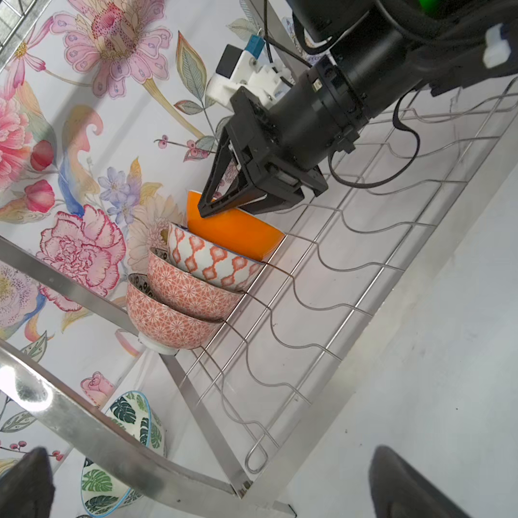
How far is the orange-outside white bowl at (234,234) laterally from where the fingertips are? 0.021 m to the right
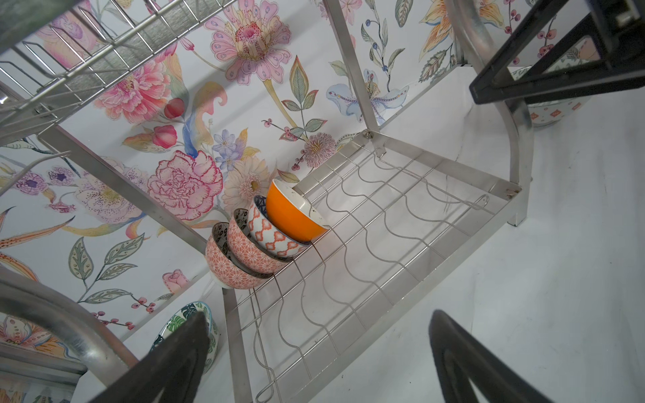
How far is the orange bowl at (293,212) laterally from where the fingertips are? 0.036 m to the left
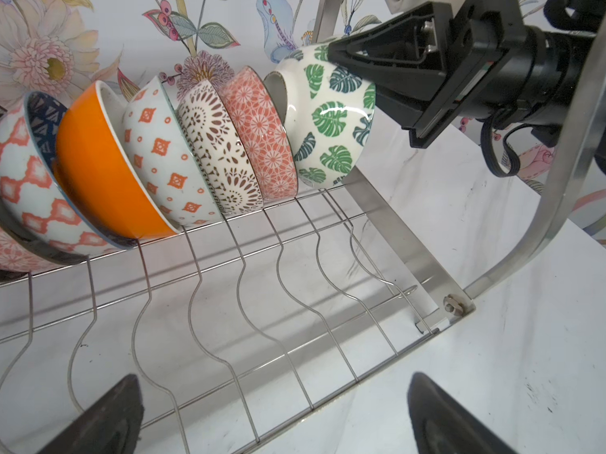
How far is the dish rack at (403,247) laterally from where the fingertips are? 0.113 m to the right
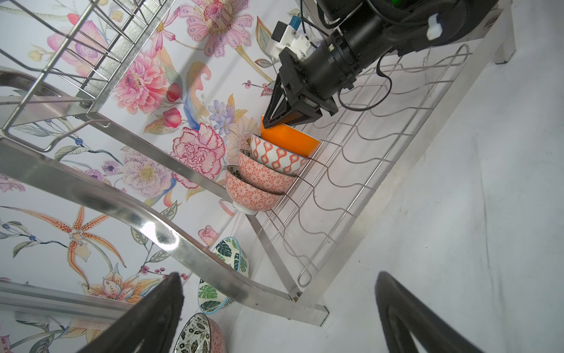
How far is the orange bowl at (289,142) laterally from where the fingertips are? 0.016 m to the right
